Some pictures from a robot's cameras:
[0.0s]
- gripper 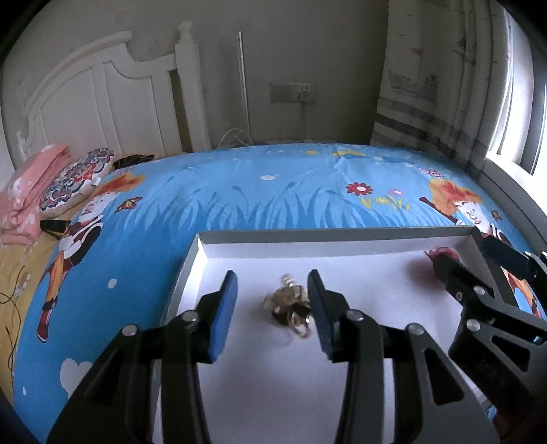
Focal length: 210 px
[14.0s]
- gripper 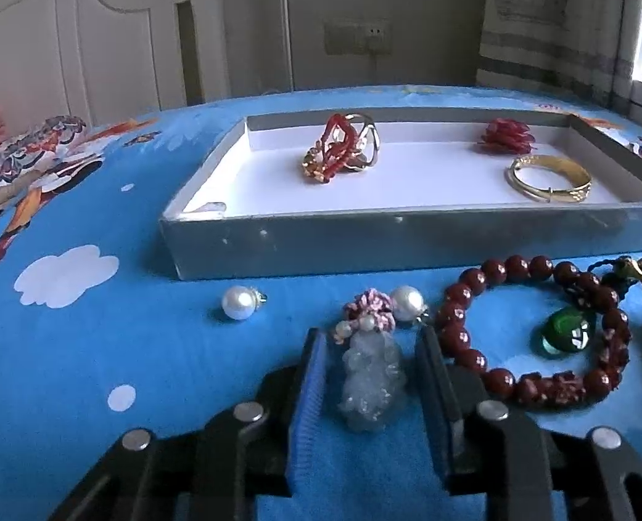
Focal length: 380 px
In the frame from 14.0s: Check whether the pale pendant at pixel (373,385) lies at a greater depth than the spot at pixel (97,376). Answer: no
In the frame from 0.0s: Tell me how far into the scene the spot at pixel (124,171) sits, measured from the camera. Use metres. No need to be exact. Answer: Maybe 0.35m.
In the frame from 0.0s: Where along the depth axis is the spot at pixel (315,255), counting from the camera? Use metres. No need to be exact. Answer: It's roughly 0.18m from the lens.
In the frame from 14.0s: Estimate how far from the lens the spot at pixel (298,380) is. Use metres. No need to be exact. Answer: Depth: 0.09m.
